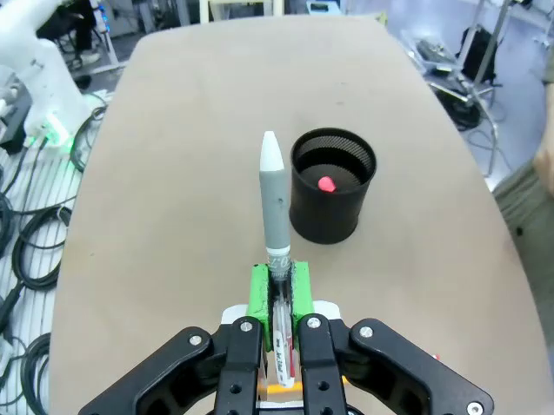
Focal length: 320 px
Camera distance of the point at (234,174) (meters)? Somewhere near 0.397 meters.
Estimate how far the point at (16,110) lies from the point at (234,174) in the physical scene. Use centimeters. Around 79.8 centimeters.
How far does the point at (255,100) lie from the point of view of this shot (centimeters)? 47.8 centimeters, roughly.
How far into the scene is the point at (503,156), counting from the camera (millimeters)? 1579 millimeters from the camera.
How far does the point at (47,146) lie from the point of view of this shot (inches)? Approximately 24.4 inches.
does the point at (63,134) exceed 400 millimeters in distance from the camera Yes.
